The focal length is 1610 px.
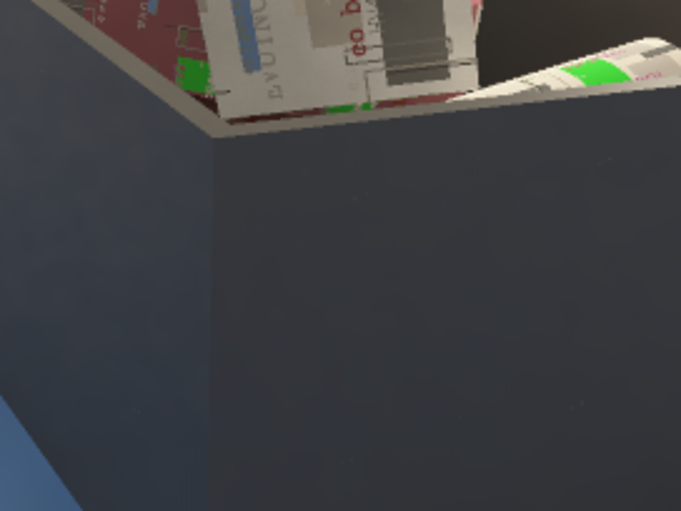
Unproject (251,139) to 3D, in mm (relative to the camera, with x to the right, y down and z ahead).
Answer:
(-23, -30, 425)

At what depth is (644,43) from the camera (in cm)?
57.9

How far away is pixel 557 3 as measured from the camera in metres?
0.775

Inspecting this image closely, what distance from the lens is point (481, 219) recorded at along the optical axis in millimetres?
471

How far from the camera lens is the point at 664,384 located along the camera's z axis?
534 mm

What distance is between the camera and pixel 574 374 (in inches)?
20.16

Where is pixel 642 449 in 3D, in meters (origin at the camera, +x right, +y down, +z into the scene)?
(0.102, 0.066, 0.540)

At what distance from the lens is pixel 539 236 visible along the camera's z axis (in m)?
0.484

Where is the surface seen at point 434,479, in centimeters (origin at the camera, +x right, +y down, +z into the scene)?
(2.9, 6.9, 50.0)

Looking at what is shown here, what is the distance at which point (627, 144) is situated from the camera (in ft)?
1.598

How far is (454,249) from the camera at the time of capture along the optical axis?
1.543ft

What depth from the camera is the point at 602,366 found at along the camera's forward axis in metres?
0.517
